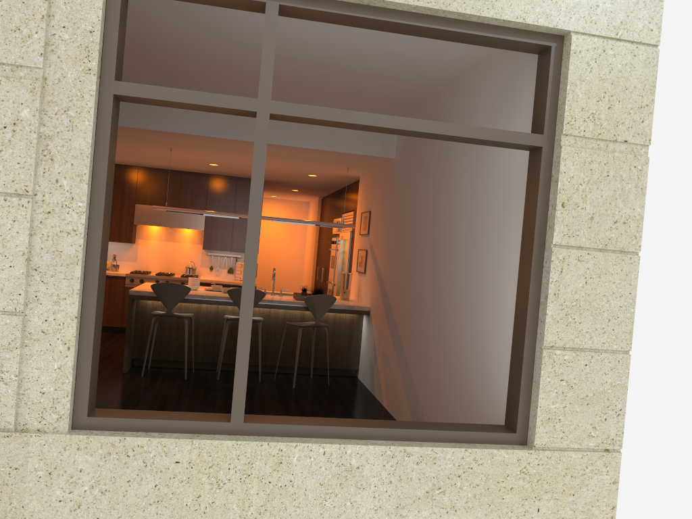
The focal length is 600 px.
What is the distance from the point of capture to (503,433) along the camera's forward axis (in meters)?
3.20

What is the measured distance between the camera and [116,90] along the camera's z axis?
112 inches

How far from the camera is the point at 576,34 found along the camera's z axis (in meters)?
3.14

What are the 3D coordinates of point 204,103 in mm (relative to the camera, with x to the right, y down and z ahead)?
(-685, -754, 2900)

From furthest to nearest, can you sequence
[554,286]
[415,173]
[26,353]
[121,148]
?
1. [121,148]
2. [415,173]
3. [554,286]
4. [26,353]

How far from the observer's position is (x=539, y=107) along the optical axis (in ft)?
10.7

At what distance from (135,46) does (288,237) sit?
905 centimetres

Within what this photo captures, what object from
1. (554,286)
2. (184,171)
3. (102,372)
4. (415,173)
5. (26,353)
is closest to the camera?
(26,353)

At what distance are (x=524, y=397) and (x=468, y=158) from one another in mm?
1900

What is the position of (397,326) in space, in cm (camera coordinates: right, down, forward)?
(50, 65, 588)

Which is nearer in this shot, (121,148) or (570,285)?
(570,285)

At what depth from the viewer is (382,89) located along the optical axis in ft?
17.4

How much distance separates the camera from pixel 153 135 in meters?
6.37

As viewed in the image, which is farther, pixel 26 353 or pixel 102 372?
pixel 102 372

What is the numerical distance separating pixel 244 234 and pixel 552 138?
7.07 metres

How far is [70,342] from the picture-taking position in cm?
278

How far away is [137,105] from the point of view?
600 centimetres

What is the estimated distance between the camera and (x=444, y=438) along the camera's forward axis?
314 centimetres

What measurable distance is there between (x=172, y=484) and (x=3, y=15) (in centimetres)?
228

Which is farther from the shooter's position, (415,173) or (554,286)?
(415,173)

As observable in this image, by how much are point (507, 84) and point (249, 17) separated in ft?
5.66

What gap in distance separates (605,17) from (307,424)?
2.63 metres

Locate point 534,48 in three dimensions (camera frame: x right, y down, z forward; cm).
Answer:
(102, -114, 325)
